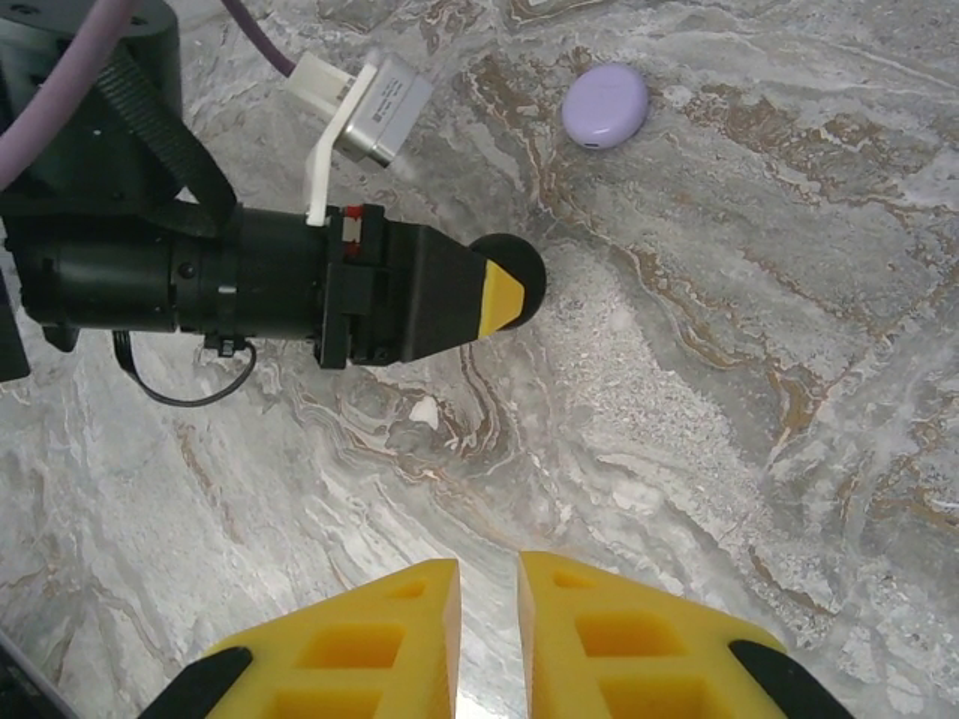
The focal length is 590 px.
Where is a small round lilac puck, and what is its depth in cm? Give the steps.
Location: (607, 101)
Opposite edges: (562, 107), (648, 107)
Size in pixels = 648 - 562 = 86 px
Physical size: about 4.9 cm
Depth = focal length * physical size / size in pixels = 590 * 4.9 / 86 = 33.6 cm
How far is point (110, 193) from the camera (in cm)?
19.3
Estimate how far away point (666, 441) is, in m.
0.29
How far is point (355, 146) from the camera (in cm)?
23.8
